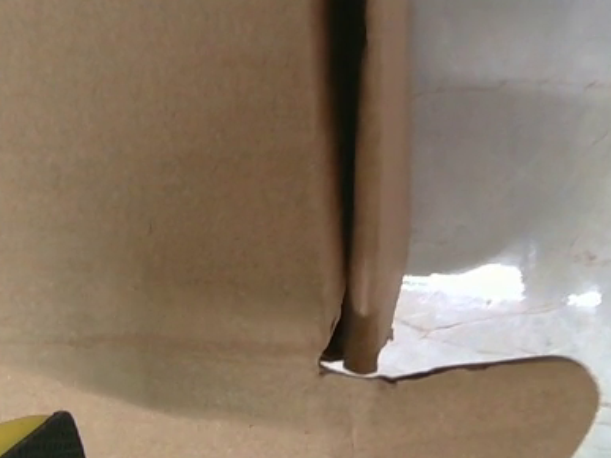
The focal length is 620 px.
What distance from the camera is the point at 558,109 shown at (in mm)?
128

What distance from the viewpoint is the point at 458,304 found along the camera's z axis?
0.152m

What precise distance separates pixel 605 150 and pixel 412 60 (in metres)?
0.046

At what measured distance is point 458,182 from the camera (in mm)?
140

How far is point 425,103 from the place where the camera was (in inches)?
5.33

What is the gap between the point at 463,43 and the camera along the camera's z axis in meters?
0.128

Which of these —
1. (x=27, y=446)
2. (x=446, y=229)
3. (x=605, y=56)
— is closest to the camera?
(x=27, y=446)

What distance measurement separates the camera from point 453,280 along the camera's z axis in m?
0.150

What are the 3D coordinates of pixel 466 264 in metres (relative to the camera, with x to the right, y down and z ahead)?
(0.039, 0.009, 0.147)

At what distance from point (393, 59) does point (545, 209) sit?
0.048 m

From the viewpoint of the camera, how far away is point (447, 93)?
133 millimetres

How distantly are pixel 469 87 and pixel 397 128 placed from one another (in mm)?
18

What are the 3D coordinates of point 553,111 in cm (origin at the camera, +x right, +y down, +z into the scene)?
(5.3, -2.5, 12.8)

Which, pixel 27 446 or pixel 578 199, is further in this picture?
pixel 578 199

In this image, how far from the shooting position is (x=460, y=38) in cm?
12.8

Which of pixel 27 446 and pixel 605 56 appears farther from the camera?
pixel 605 56

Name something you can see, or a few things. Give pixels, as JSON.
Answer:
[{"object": "open slit", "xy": [343, 116]}]

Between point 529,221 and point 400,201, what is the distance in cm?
3.0
